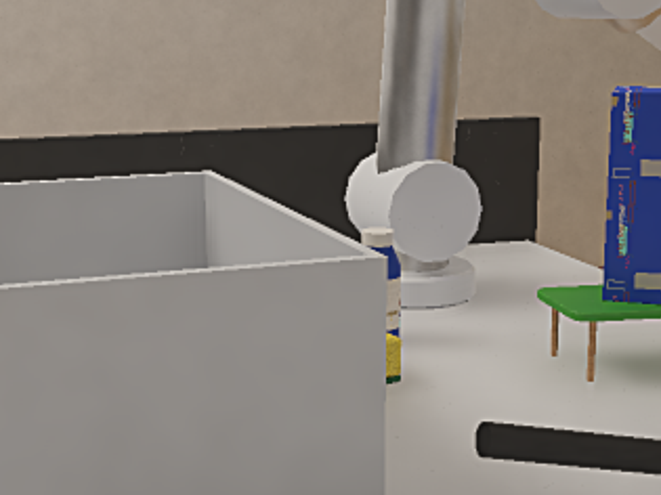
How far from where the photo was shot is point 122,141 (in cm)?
140.7

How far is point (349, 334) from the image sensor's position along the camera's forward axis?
2.381 ft

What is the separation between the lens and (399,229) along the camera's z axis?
1.235m

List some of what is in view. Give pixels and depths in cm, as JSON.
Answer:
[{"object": "box", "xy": [649, 194], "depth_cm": 101.8}]

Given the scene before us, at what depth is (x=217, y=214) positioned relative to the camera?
104.8cm

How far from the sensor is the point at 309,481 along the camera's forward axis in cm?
73.6

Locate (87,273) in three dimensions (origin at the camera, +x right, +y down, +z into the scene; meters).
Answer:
(-0.225, 0.024, 1.054)

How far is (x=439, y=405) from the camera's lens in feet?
3.154

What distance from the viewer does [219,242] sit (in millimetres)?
1048

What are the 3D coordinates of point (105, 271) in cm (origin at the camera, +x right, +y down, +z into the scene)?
(-20.8, 2.2, 106.1)

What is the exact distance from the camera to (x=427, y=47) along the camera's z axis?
1228 millimetres

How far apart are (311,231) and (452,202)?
1.493 ft
